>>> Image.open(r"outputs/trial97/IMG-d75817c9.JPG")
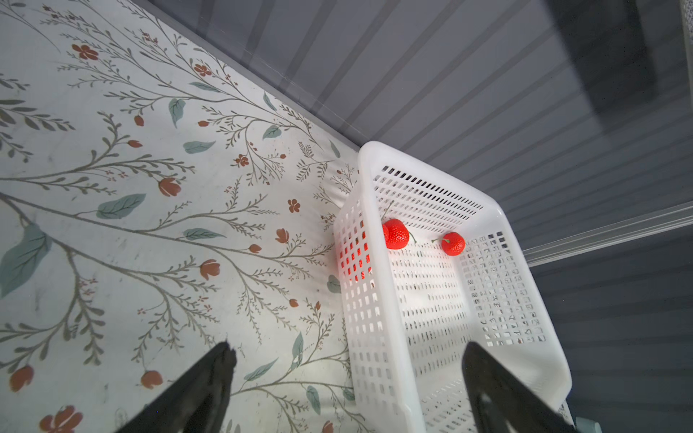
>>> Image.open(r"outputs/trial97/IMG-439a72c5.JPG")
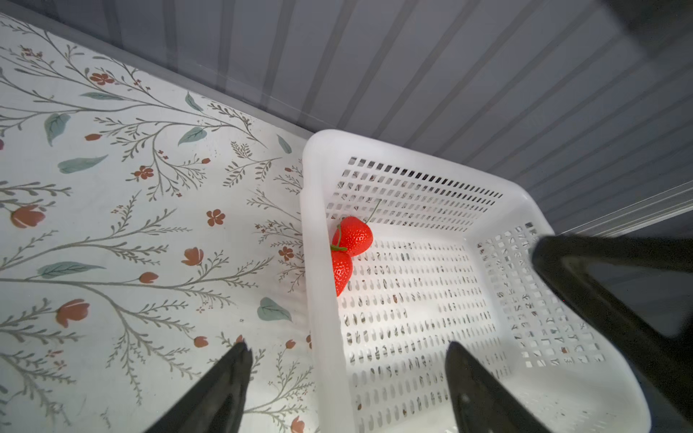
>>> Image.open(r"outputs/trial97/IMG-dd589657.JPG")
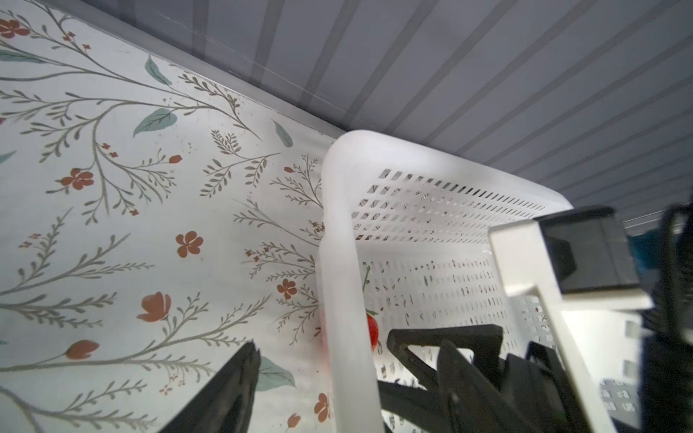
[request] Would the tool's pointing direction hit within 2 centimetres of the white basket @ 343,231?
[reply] Nope
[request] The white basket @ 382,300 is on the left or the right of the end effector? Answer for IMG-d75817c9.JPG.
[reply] Right
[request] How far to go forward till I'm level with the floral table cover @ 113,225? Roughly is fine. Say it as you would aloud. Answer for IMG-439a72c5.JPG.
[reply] Eleven centimetres
